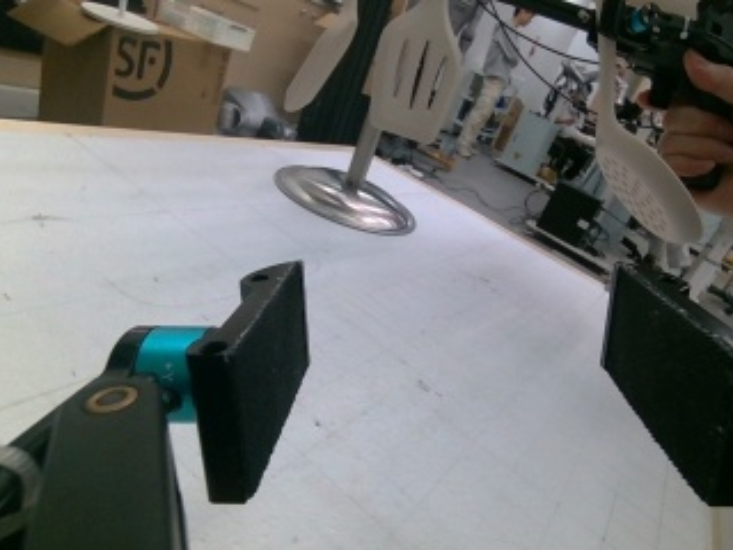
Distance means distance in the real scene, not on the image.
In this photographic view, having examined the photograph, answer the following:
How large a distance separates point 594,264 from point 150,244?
3002 millimetres

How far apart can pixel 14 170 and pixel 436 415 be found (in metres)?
0.30

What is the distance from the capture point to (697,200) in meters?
0.36

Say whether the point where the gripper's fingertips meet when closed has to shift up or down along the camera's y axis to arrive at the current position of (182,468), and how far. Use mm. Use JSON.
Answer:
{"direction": "down", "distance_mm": 63}

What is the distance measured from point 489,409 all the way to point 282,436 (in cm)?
12.4

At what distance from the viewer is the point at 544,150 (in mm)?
4280

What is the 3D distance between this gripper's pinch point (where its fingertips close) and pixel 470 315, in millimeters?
272

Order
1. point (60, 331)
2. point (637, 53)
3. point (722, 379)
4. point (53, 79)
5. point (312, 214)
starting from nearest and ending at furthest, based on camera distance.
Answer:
point (722, 379)
point (60, 331)
point (637, 53)
point (312, 214)
point (53, 79)

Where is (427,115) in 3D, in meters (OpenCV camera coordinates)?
(0.052, -0.136, 0.422)

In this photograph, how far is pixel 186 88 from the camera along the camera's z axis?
1.88 metres

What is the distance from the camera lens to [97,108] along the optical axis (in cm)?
164.2

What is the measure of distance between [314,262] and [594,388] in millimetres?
220

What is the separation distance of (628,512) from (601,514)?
0.79 inches

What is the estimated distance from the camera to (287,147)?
0.60 metres

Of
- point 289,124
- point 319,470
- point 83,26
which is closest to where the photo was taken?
point 319,470

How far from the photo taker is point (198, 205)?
1.241 feet

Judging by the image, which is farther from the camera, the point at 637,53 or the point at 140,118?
the point at 140,118

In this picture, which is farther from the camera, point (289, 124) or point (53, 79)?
point (289, 124)

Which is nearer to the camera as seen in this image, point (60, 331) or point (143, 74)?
point (60, 331)

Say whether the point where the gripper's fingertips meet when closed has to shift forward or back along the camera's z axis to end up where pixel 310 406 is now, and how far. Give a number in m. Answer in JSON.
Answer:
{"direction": "forward", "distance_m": 0.121}

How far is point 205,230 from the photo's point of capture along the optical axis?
349mm

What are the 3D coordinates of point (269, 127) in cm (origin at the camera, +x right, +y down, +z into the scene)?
(-48.3, -74.3, 254.8)

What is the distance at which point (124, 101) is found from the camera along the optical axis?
1684 mm

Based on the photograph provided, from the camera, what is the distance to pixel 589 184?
3312 mm

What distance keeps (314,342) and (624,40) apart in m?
0.29

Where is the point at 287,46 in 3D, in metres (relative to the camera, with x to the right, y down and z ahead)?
(-0.486, -1.420, 3.139)

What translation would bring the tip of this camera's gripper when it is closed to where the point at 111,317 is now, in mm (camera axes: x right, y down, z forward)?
(-138, 12, 129)
